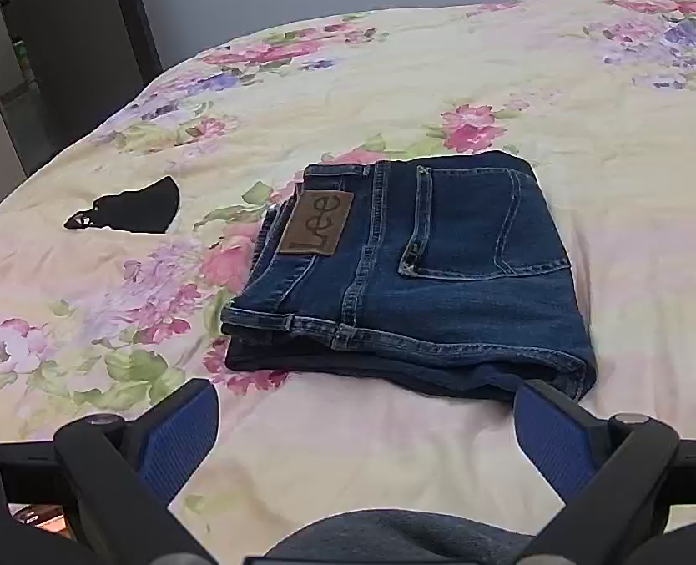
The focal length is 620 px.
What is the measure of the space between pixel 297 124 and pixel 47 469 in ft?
2.663

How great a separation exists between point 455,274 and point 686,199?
0.266 meters

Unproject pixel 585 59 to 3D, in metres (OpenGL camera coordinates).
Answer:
(0.370, 0.343, -0.873)

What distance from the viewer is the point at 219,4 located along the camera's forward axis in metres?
2.504

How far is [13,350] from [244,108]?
1.879ft

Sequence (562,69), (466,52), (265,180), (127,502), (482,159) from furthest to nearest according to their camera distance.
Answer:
(466,52)
(562,69)
(265,180)
(482,159)
(127,502)

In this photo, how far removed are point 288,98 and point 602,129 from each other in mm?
503

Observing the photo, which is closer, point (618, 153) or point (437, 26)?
point (618, 153)

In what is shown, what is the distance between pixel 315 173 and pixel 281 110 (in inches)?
14.43

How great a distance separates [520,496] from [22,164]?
218.5 cm

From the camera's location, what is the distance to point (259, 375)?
471 mm

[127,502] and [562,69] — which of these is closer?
[127,502]

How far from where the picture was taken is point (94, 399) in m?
0.461

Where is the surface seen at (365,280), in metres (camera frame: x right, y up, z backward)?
(0.014, 0.001, -0.472)

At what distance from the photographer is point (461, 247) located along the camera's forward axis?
19.79 inches

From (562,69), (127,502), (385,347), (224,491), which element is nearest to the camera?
(127,502)

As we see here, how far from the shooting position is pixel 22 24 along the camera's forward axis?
2.640m

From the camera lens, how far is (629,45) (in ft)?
2.937

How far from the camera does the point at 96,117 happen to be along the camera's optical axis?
2807 mm

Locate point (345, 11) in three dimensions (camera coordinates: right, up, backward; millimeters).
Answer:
(-16, 1112, -2387)

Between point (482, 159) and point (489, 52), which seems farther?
point (489, 52)

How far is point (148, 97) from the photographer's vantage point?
109.2cm

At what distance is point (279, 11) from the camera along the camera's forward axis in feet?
8.077
